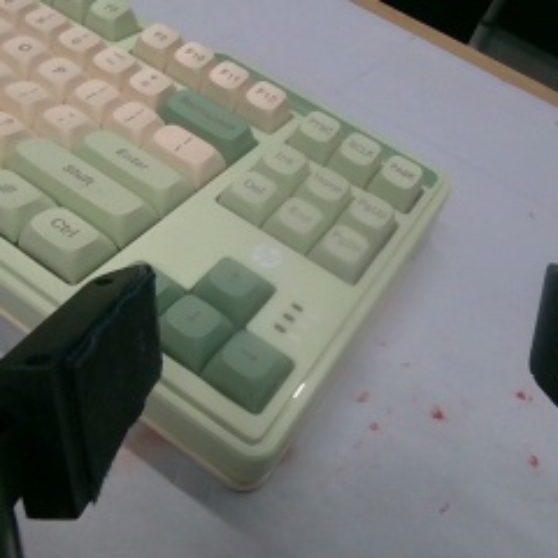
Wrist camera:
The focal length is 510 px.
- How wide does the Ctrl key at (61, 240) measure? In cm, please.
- ~1.6 centimeters.
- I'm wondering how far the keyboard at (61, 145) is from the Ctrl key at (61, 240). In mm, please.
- ~49 millimeters.
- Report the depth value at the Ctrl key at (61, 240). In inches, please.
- ~5.7 inches.
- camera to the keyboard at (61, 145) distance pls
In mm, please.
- ~175 millimeters.
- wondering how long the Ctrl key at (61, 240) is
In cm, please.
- ~2.3 centimeters.
